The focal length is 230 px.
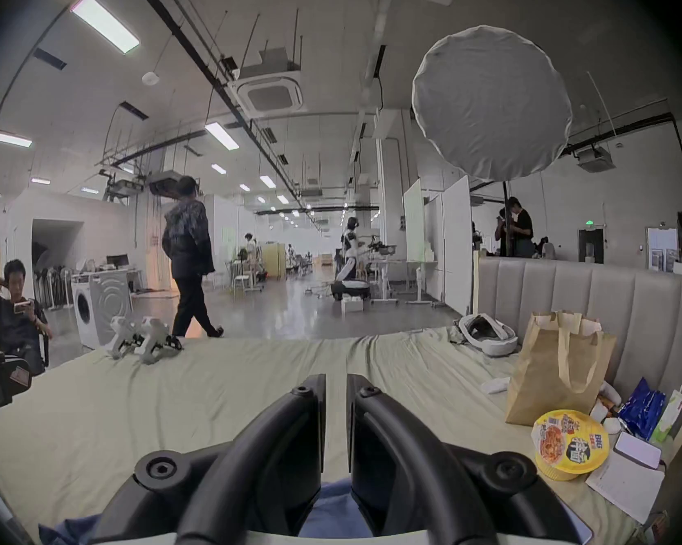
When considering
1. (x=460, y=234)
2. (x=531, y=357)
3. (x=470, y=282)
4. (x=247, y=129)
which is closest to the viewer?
(x=531, y=357)

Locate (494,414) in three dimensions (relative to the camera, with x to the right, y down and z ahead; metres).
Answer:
(0.375, 0.336, 0.411)

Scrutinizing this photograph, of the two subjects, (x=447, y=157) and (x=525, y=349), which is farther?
(x=447, y=157)

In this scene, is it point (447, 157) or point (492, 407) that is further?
point (447, 157)

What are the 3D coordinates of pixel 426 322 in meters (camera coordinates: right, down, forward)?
(1.103, 0.630, 2.819)

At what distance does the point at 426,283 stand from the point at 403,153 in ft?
12.540

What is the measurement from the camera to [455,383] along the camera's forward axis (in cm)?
58.5

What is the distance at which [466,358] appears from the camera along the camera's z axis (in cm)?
72.0

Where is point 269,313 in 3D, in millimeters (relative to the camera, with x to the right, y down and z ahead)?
(-1171, 660, 3642)

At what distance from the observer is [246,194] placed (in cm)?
723.8

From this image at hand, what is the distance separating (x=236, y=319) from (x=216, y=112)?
4482 mm

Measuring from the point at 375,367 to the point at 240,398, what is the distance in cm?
44.0

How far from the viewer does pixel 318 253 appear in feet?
23.322

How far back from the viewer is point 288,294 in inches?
201.52

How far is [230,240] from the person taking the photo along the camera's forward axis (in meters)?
6.860

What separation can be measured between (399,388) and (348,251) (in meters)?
3.716

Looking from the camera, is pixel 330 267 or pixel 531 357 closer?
pixel 531 357

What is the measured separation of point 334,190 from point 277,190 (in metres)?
1.901

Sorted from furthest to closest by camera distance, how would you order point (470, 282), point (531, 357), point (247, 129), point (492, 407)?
1. point (247, 129)
2. point (470, 282)
3. point (492, 407)
4. point (531, 357)

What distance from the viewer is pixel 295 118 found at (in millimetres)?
5659

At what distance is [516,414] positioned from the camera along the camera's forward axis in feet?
1.155

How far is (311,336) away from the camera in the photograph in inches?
99.68

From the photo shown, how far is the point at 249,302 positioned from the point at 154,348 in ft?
12.719
